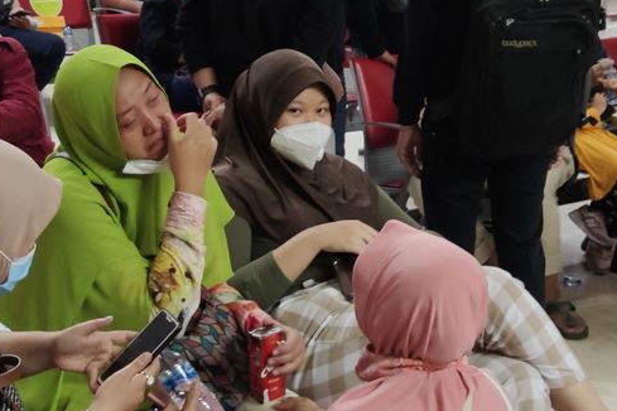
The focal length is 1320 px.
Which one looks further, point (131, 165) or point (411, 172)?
point (411, 172)

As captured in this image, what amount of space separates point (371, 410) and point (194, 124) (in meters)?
0.80

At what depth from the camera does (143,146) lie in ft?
8.64

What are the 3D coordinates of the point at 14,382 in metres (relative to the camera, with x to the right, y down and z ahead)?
(-0.51, 0.31, 2.31)

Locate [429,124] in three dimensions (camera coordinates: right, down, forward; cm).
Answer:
(34, -23, 378)

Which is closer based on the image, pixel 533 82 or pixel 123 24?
pixel 533 82

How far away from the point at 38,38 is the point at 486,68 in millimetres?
3049

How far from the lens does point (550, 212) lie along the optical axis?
4636 mm

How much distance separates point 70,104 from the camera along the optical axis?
8.55 feet

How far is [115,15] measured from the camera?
555 cm

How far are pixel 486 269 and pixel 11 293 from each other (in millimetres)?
912

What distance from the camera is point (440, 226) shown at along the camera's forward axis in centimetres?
384

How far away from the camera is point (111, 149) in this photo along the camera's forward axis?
2.60 meters

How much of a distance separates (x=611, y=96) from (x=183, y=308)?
3.17 metres

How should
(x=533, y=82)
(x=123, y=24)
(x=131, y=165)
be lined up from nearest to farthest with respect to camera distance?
(x=131, y=165) < (x=533, y=82) < (x=123, y=24)

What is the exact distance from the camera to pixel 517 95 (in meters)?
3.52

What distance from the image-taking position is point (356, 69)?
4.77m

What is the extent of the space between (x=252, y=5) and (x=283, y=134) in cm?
90

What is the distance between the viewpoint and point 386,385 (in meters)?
2.00

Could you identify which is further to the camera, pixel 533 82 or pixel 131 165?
pixel 533 82

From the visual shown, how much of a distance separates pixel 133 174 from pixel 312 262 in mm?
472

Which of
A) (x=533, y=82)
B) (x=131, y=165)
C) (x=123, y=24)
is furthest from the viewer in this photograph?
(x=123, y=24)

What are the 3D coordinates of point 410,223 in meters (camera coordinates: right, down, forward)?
(0.24, 0.04, 3.21)
